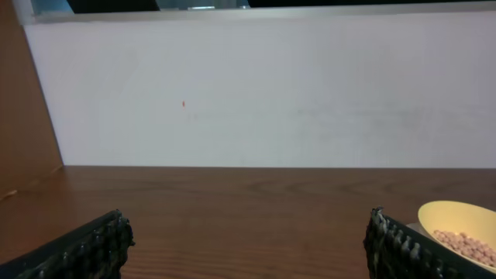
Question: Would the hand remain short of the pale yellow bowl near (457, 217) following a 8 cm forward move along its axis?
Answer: Yep

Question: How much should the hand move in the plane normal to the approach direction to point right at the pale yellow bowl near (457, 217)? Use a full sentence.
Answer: To center the pale yellow bowl near (457, 217) on the tool axis, the gripper moves 27.7 cm right and 16.8 cm down.

